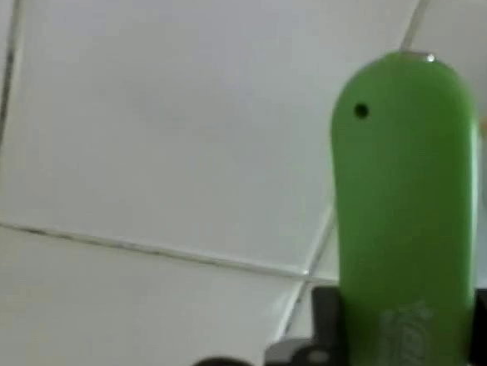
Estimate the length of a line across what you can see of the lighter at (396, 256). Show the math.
True size ~ 3.2 cm
Endpoints: (338, 255), (472, 259)
Apparent size = sqrt((472 - 338)**2 + (259 - 255)**2) = 134 px
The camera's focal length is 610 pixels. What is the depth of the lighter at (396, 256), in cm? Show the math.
Distance = focal length * true size / apparent size = 610 * 3.2 / 134 = 14.6 cm
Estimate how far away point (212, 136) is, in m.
0.198
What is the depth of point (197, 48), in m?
0.182
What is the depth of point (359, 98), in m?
0.134
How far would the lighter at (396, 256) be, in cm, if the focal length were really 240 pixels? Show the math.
Distance = focal length * true size / apparent size = 240 * 3.2 / 134 = 5.7 cm
